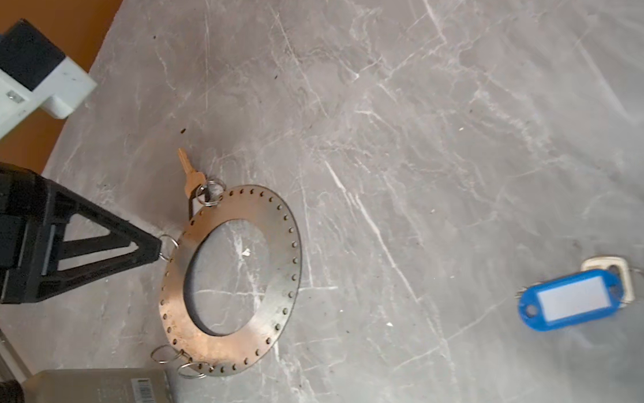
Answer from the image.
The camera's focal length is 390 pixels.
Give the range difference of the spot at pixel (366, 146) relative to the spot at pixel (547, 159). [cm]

7.9 centimetres

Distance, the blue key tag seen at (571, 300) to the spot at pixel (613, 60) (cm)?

12.7 centimetres

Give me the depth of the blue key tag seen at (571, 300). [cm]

16.9 centimetres

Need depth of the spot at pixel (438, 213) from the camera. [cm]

23.0 centimetres

